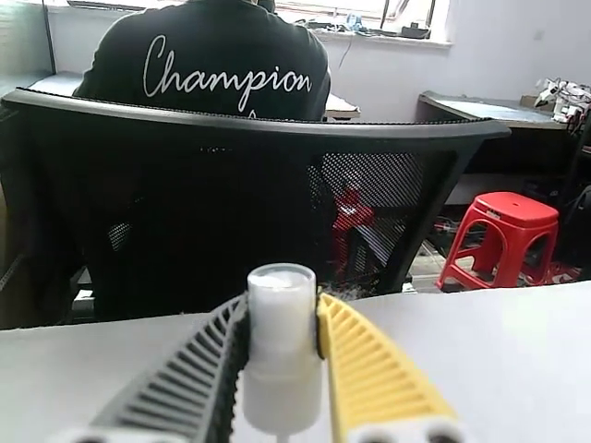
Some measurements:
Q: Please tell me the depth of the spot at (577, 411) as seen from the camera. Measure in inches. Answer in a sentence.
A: The spot at (577, 411) has a depth from the camera of 13.2 in.
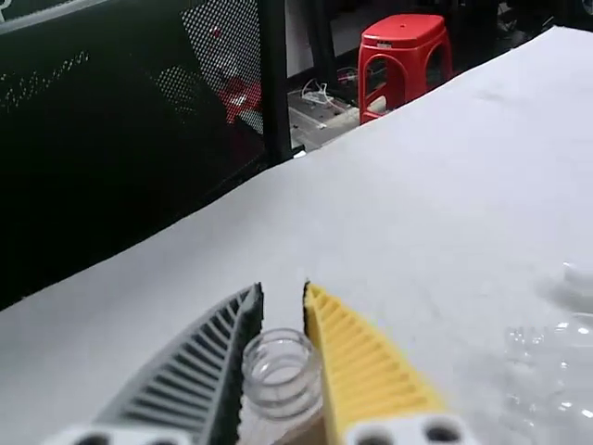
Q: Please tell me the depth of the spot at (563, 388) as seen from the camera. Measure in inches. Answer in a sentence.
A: The spot at (563, 388) has a depth from the camera of 8.8 in.
